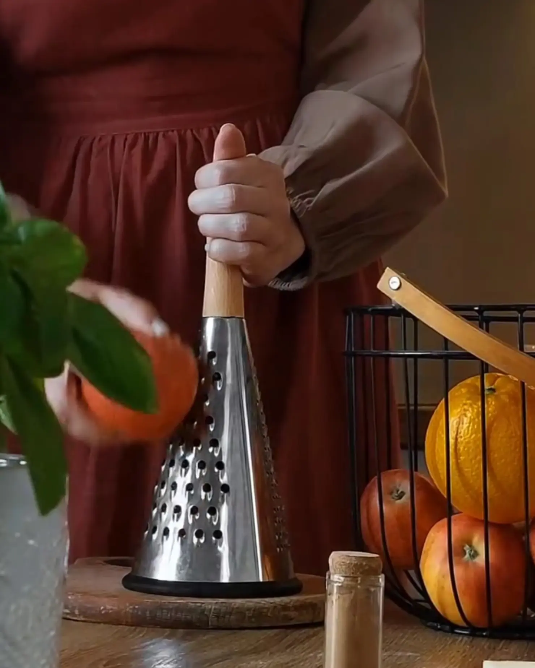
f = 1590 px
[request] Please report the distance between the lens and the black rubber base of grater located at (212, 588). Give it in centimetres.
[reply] 106.4 cm
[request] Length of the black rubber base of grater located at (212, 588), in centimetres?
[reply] 11.9 cm
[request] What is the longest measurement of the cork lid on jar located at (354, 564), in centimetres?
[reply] 2.8 cm
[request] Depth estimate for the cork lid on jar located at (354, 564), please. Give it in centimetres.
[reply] 85.8 cm
